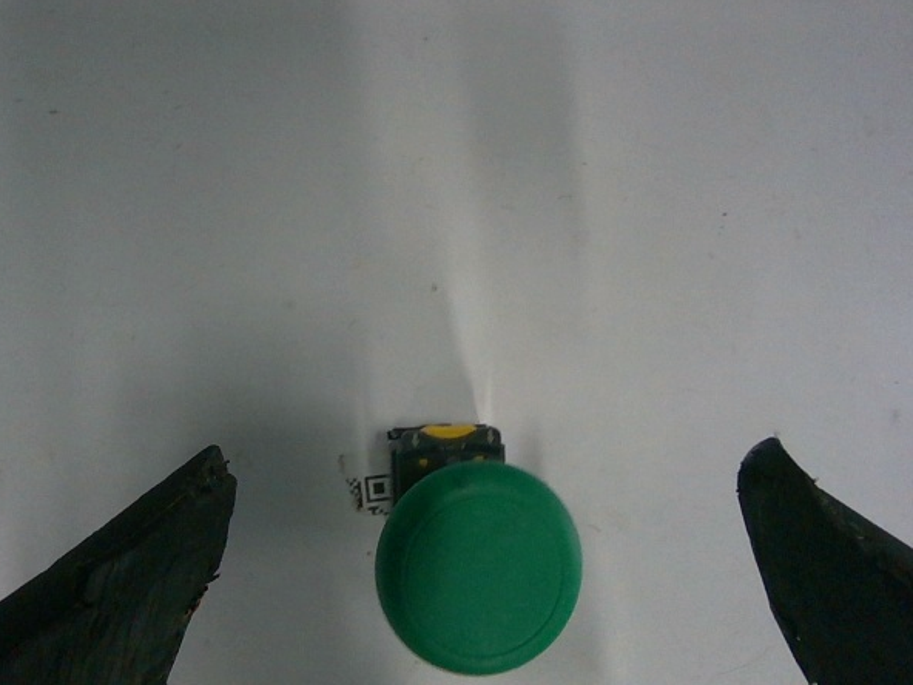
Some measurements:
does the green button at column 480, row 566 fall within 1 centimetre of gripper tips Nope.
